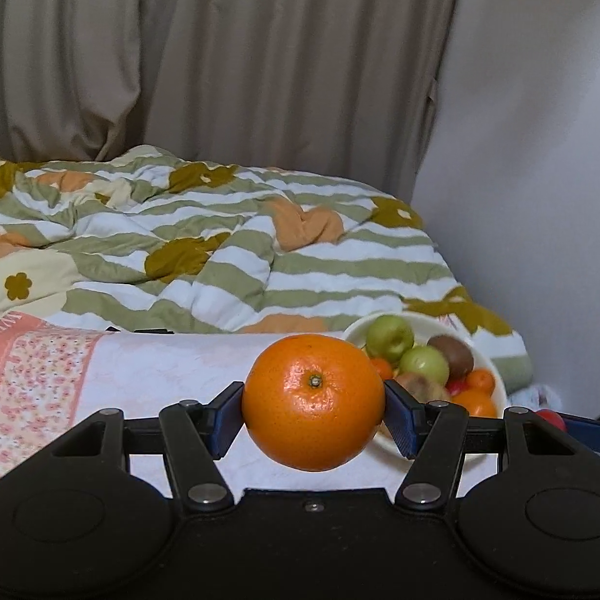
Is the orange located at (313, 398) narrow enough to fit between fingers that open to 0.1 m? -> Yes.
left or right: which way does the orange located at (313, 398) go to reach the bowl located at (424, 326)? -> Right.
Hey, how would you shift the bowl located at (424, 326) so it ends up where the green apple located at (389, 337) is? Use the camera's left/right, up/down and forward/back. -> Left by 0.057 m, down by 0.008 m and back by 0.057 m.
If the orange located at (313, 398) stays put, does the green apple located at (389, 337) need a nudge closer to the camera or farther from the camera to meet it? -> Closer.
